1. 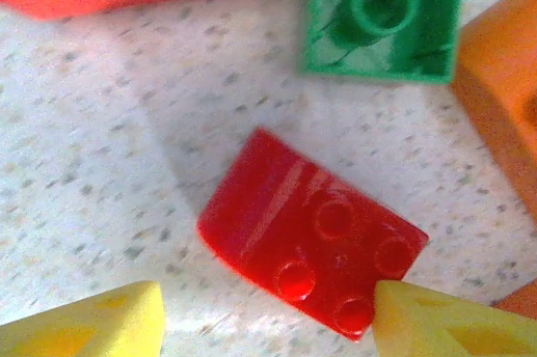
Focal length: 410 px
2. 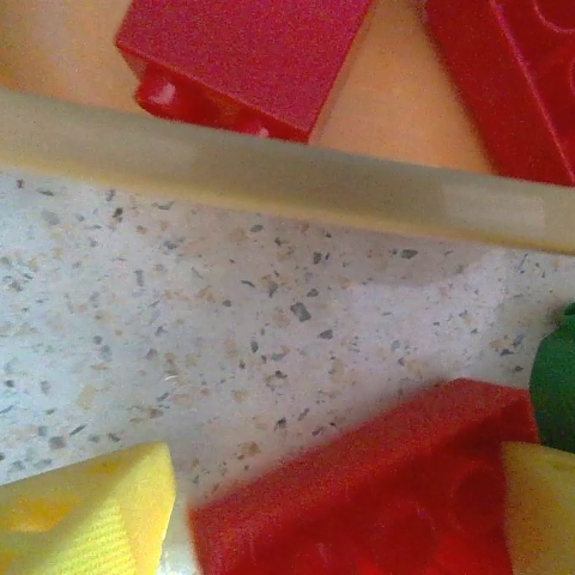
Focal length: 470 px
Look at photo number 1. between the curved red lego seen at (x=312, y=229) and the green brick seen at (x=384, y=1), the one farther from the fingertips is the green brick.
